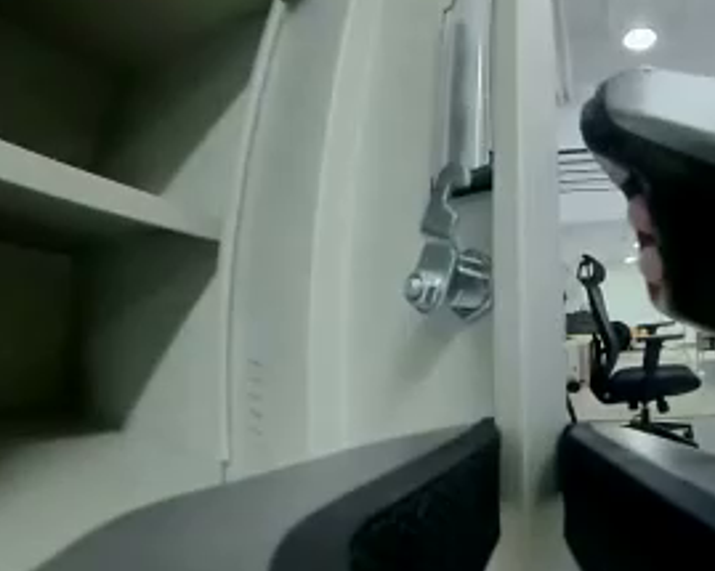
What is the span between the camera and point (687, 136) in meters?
0.094

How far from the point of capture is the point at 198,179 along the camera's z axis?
0.400m

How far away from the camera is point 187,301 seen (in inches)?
15.29

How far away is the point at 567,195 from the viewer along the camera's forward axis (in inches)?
229.18

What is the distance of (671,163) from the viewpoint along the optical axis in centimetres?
10.8
